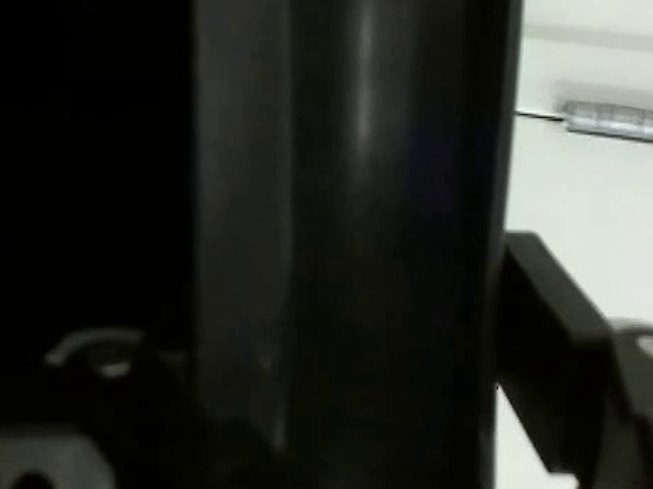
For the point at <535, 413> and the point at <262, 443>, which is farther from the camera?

The point at <535, 413> lies farther out.

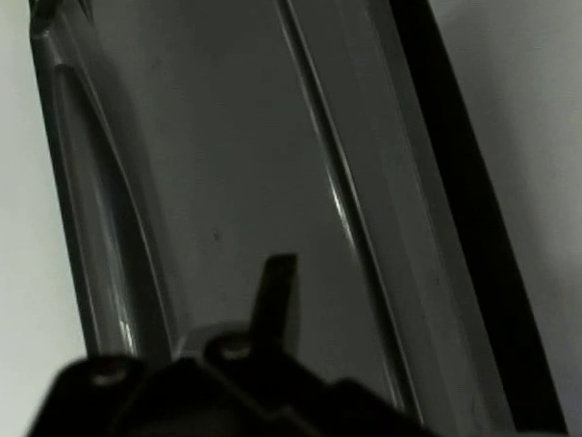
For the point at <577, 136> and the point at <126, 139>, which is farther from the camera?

The point at <126, 139> lies farther out.

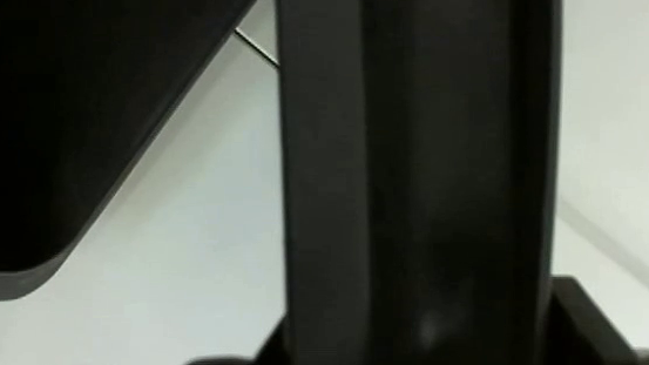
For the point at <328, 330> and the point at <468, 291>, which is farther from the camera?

The point at <468, 291> lies farther out.

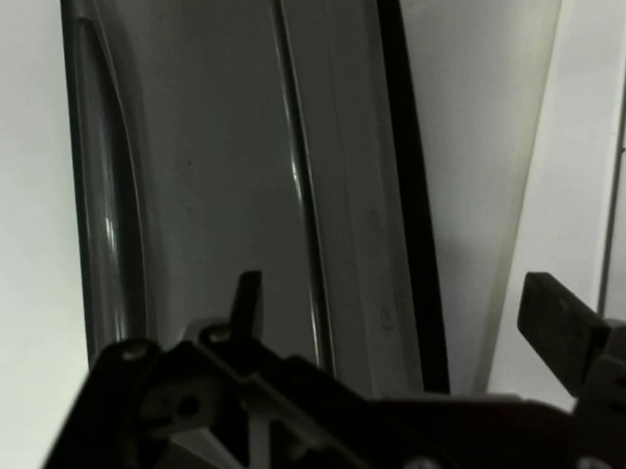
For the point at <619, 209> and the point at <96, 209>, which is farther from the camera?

The point at <96, 209> lies farther out.

